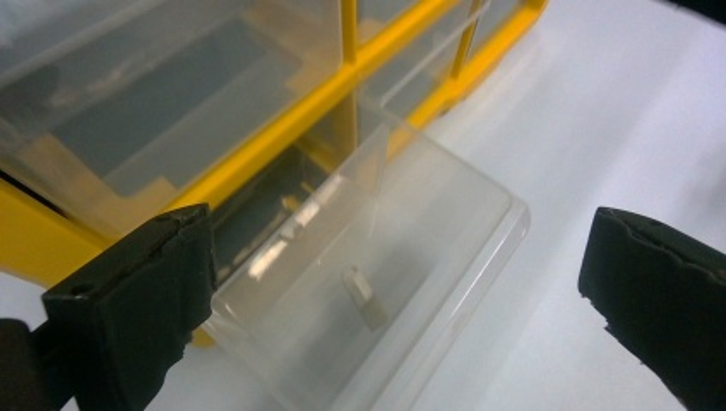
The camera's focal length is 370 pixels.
Depth comparison of the spot at pixel x=613, y=76 and the spot at pixel x=415, y=148: the farther is the spot at pixel x=613, y=76.
distance from the spot at pixel x=613, y=76 to the spot at pixel x=608, y=29 is roughly 0.063 metres
The estimated depth of the spot at pixel x=452, y=300 from the camera is 0.134 metres.
